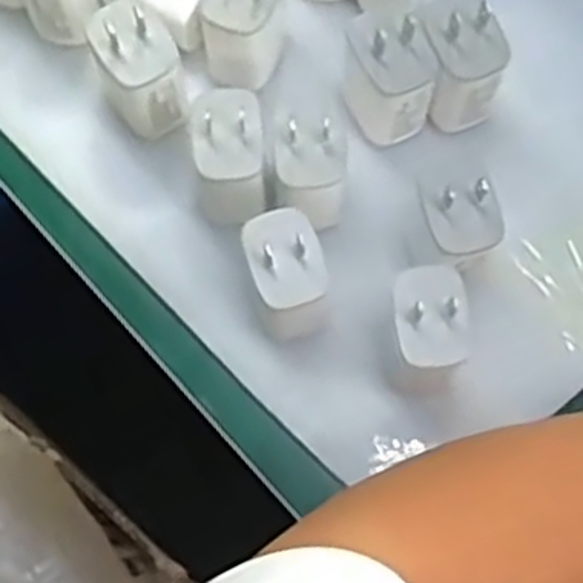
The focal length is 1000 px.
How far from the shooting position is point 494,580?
41.2 centimetres

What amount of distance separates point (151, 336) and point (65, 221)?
0.067m

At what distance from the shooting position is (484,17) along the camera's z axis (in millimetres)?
419

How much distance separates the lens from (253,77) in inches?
18.09

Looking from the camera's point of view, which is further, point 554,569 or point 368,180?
point 368,180

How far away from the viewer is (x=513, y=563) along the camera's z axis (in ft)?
1.345

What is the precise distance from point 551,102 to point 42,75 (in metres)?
0.234

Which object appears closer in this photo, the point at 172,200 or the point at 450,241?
the point at 450,241

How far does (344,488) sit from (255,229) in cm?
11.4

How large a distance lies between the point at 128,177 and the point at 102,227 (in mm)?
26

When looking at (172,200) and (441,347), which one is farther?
(172,200)

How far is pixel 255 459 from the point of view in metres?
0.421

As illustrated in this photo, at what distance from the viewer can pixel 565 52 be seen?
1.543 ft

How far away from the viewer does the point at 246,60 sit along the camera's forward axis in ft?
1.477

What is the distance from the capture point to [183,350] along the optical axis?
1.419 feet

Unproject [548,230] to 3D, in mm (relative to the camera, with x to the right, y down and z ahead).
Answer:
(113, -27, 446)

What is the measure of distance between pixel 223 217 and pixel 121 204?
4.7 centimetres

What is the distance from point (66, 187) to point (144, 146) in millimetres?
40

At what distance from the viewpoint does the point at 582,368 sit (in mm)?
424

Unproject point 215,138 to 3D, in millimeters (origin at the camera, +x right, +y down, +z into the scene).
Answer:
(-31, -61, 408)

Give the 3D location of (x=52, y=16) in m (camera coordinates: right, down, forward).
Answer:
(-0.105, -0.121, 0.449)
